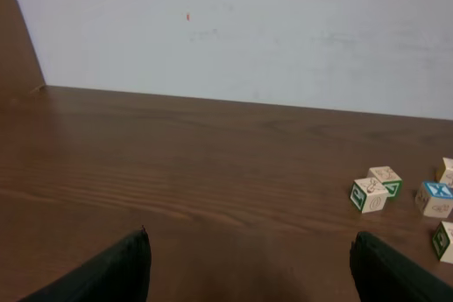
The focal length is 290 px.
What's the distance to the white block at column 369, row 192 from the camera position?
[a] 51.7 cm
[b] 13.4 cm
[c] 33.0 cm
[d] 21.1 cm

c

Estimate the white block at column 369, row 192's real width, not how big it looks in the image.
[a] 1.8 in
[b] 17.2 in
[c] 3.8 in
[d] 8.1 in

a

